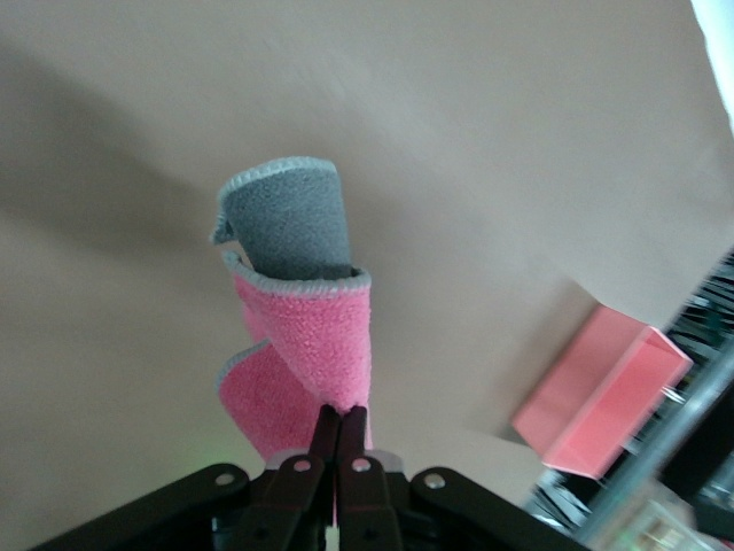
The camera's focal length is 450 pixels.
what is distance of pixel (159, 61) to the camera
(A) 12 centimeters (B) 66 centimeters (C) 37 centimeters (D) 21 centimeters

C

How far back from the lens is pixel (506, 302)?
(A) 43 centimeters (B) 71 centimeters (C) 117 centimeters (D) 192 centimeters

B

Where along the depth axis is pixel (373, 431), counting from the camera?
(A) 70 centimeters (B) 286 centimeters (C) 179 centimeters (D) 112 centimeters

A

